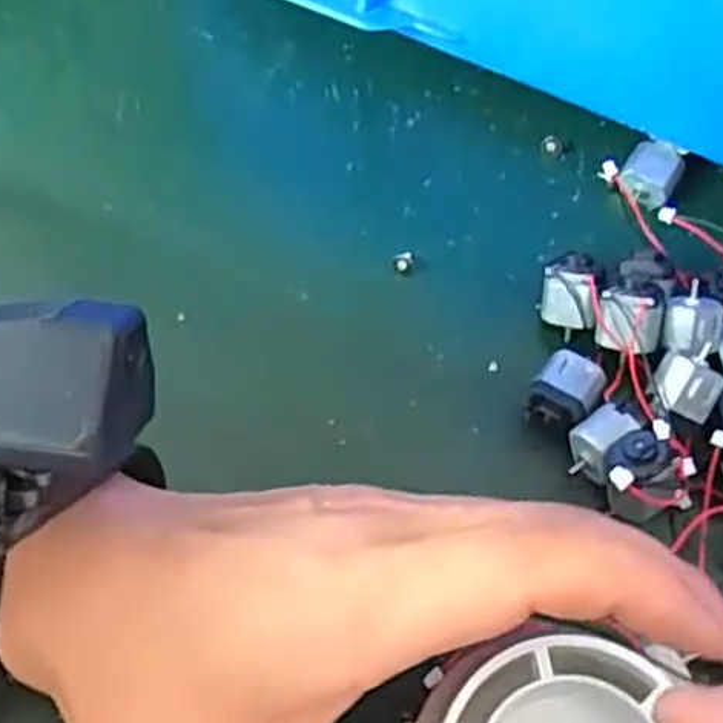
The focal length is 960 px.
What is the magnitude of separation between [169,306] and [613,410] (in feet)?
0.486

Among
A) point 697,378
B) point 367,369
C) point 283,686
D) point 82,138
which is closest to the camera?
point 283,686

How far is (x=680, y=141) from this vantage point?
1.074 ft

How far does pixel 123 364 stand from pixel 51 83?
0.722 feet

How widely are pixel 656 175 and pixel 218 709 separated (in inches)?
9.28

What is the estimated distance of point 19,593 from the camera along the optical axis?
19.9cm

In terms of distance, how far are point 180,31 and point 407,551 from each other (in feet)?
0.884

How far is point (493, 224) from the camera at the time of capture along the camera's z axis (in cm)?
34.1

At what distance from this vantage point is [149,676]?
7.30 inches

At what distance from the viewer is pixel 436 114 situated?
0.360 metres

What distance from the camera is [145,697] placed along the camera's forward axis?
185mm

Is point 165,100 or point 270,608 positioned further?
point 165,100

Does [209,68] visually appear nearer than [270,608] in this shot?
No

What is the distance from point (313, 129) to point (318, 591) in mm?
220

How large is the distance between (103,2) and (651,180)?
232 mm

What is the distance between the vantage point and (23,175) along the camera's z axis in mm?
341

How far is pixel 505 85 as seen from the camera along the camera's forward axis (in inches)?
13.99

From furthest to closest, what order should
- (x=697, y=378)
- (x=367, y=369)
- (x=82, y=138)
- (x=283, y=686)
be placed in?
(x=82, y=138), (x=367, y=369), (x=697, y=378), (x=283, y=686)

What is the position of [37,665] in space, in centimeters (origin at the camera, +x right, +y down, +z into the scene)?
(-6.5, 6.1, 20.2)

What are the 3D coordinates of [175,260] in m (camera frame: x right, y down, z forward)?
(-0.063, -0.035, 0.328)

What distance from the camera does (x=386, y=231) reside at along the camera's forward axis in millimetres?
340

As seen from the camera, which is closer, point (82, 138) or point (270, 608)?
point (270, 608)

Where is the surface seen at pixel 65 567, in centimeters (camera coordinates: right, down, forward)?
(-5.9, 4.1, 20.0)
